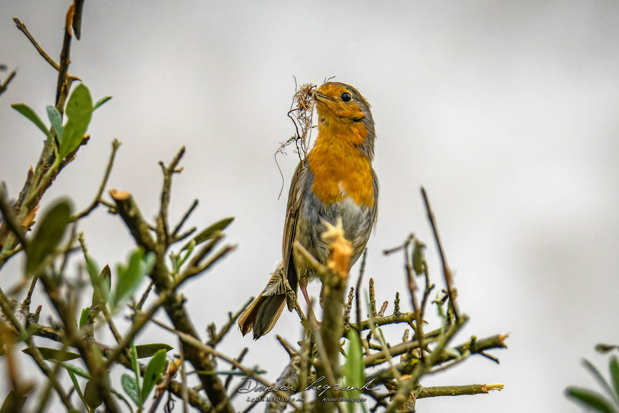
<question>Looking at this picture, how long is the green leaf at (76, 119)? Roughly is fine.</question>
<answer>It's 4 cm long.</answer>
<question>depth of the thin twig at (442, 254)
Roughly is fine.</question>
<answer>38 cm.</answer>
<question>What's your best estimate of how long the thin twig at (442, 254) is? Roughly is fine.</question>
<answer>Estimated 7 cm.</answer>
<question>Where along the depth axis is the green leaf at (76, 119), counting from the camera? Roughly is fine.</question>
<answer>Approximately 38 cm.</answer>
